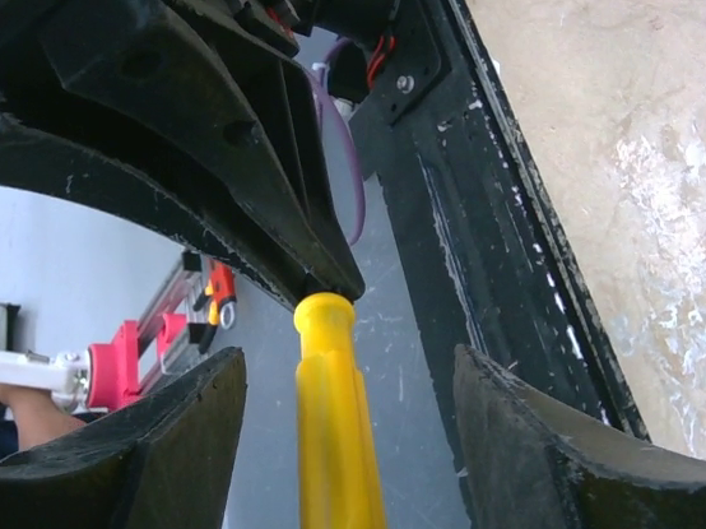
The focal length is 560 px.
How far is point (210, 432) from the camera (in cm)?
10.7
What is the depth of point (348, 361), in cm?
15.0
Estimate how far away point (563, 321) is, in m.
0.296
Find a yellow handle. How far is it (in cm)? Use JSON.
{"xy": [342, 510], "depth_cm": 11.5}
